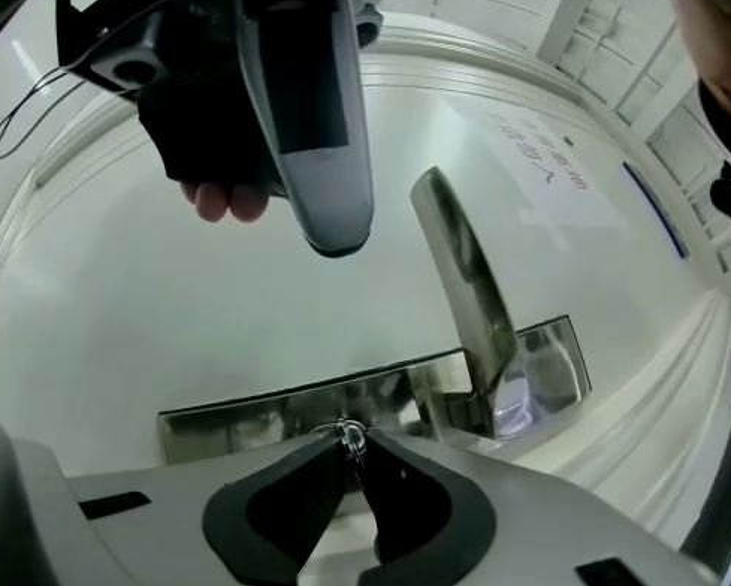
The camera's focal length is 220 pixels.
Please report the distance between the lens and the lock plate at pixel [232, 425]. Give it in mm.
Estimated at 110 mm.

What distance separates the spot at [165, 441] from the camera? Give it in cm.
Roughly 10.1 cm.

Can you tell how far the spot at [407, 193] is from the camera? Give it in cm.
Maybe 20.6 cm.

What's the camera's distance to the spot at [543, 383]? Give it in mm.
Maybe 133 mm.

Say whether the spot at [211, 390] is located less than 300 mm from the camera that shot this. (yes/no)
Yes.

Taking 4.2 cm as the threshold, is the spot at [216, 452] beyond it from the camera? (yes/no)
Yes.

